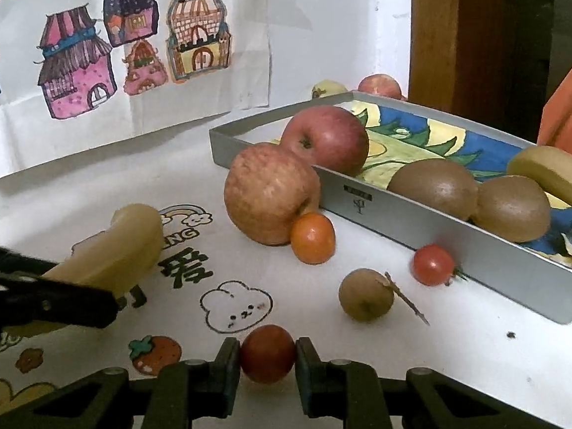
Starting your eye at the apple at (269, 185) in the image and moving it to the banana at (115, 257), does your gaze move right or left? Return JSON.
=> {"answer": "left"}
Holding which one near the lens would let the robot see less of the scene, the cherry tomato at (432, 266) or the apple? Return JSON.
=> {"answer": "the apple"}
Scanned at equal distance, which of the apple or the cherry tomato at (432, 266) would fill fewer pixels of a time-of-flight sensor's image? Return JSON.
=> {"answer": "the cherry tomato"}
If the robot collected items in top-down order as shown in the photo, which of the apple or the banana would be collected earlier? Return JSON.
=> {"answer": "the apple"}
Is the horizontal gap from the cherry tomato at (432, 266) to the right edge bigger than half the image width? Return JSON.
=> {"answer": "no"}
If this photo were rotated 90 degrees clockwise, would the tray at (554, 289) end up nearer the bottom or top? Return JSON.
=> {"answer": "bottom"}
